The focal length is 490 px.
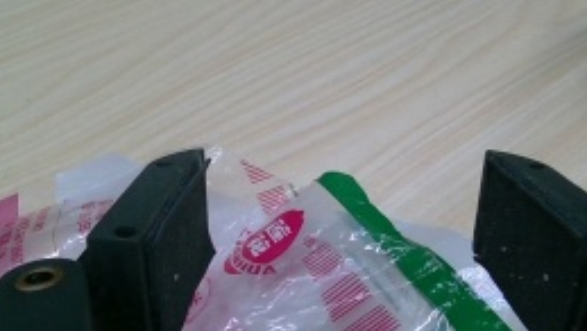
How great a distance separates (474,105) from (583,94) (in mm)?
57

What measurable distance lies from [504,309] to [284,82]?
165 millimetres

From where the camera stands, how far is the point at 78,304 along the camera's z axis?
6.4cm

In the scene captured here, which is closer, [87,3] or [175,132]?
[175,132]

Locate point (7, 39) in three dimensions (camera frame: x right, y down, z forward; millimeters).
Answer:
(-163, -71, 288)

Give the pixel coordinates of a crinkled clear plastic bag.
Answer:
(329, 298)

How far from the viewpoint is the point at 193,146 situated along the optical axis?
22.9 centimetres

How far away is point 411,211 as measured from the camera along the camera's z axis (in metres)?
0.201

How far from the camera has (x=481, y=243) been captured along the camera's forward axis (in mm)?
114

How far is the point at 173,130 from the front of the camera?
0.776ft

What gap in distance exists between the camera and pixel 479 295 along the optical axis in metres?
0.127

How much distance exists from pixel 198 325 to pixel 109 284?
2.57 inches

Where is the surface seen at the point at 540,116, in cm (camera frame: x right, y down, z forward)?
(11.9, -2.3, 23.3)

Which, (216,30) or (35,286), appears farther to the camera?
(216,30)

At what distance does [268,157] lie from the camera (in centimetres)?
22.3

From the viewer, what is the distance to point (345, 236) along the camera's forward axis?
14.6 cm

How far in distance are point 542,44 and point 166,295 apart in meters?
0.262

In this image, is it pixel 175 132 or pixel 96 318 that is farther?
pixel 175 132
